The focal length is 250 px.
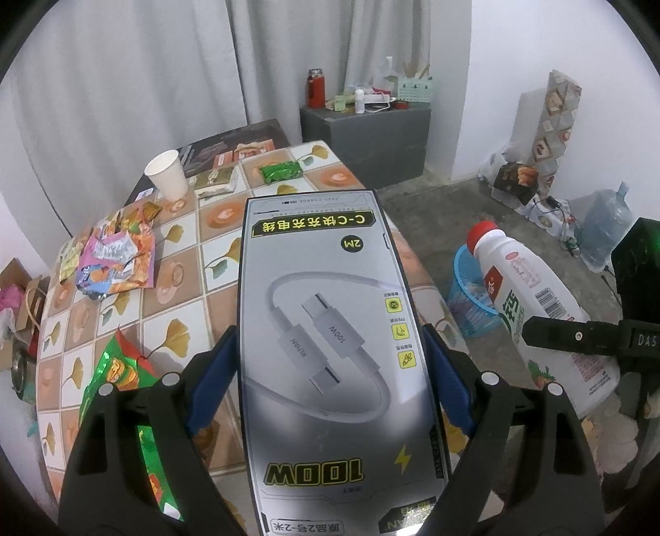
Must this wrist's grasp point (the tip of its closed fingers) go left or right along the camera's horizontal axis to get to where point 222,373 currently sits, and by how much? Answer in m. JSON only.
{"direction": "left", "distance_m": 0.043}

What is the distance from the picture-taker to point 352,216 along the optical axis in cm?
14.1

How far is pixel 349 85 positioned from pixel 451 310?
113.5 centimetres

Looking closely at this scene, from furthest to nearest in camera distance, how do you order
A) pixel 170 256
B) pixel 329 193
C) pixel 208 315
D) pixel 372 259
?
pixel 170 256, pixel 208 315, pixel 329 193, pixel 372 259

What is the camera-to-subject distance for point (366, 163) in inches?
41.65

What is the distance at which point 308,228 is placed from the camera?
0.14 m

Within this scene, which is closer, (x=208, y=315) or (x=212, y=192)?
(x=208, y=315)

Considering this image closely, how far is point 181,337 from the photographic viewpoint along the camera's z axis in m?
0.23

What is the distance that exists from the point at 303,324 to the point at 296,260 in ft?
0.11

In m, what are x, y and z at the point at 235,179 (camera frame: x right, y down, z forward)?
(-0.178, -0.152, 0.426)

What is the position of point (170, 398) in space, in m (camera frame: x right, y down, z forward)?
(-0.051, 0.043, 0.060)

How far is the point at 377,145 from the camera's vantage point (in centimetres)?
101.4

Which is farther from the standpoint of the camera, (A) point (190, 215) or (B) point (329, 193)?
(A) point (190, 215)

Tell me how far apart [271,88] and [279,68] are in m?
0.10

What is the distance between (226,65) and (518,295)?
1.07 metres

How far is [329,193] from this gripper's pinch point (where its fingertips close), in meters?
0.08

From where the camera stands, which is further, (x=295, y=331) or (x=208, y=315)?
(x=208, y=315)

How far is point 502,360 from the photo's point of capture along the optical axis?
0.61 meters

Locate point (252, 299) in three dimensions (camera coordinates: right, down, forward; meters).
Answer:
(-0.037, 0.017, 0.113)

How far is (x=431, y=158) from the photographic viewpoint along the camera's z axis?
128.5 cm

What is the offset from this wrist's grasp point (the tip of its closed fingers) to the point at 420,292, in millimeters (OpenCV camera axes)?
(96, -2, 134)

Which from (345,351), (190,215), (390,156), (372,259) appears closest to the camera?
(345,351)

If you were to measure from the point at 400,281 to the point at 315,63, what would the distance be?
1.22 meters

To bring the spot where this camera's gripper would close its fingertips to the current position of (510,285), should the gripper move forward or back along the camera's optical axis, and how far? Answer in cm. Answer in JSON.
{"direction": "forward", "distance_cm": 3.0}

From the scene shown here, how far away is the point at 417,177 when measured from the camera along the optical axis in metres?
1.28

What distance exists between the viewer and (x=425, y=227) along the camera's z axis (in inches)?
40.06

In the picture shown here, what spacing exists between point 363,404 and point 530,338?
11.7 centimetres
